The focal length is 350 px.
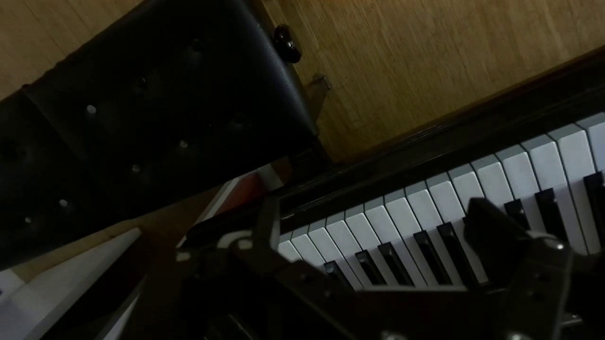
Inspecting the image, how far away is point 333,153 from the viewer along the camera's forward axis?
1162 millimetres

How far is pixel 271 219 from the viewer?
0.134 metres

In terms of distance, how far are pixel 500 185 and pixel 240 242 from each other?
308mm

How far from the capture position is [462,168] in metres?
0.349

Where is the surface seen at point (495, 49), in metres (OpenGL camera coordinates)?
(0.524, 0.338, -0.957)

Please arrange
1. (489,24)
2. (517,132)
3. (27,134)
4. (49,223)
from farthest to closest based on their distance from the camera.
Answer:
(489,24) → (49,223) → (27,134) → (517,132)

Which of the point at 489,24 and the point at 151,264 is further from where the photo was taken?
the point at 151,264

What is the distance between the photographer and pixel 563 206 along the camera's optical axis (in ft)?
1.110

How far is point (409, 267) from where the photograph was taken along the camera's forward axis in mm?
400

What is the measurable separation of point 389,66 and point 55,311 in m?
1.226

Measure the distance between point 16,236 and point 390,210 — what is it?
3.166 ft

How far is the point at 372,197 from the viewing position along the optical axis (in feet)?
1.265

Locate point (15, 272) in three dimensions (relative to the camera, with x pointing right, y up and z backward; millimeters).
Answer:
(-1337, -467, -1601)

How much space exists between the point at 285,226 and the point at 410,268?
15.3 centimetres

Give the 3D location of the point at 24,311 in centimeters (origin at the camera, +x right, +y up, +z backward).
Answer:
(-95.5, -47.7, -118.3)

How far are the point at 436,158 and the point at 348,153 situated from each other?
797 mm

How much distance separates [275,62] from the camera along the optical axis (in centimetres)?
59.6

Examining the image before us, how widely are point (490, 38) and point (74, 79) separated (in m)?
1.005

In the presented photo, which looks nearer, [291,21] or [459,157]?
[459,157]

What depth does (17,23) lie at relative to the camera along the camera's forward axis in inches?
44.51

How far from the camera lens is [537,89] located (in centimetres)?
35.6

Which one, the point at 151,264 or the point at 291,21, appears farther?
the point at 151,264

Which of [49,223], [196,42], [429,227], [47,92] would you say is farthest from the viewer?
[49,223]
